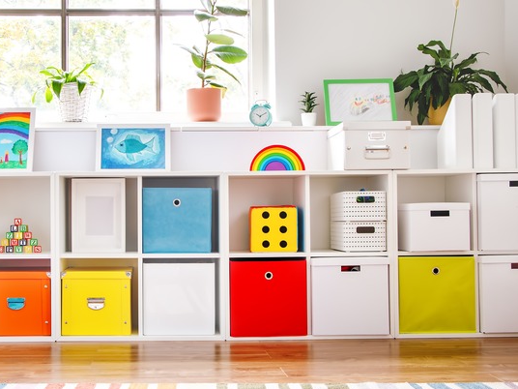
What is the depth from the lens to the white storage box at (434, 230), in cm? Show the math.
Opposite edges: (398, 227), (470, 227)
Actual size across the line of sight ~ 35.2 cm
Size in pixels = 470 - 398 = 72 px
Focal length ~ 570 px
Distance = focal length * actual size / size in pixels = 570 * 35.2 / 72 = 278.7 cm
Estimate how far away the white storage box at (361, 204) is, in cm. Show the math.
Opposite edges: (330, 206), (386, 205)
Actual size across the line of sight ~ 27.7 cm
Size in pixels = sqrt((386 - 330)**2 + (206 - 205)**2) = 56 px
Distance = focal length * actual size / size in pixels = 570 * 27.7 / 56 = 281.9 cm
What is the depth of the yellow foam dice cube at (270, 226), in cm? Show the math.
Opposite edges: (249, 228), (298, 228)
Actual size across the line of sight ~ 24.1 cm
Size in pixels = 298 - 249 = 49 px
Distance = focal length * actual size / size in pixels = 570 * 24.1 / 49 = 280.3 cm
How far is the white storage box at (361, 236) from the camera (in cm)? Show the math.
Opposite edges: (330, 236), (386, 236)
Actual size across the line of sight ~ 27.6 cm
Size in pixels = 386 - 330 = 56 px
Distance = focal length * actual size / size in pixels = 570 * 27.6 / 56 = 280.9 cm
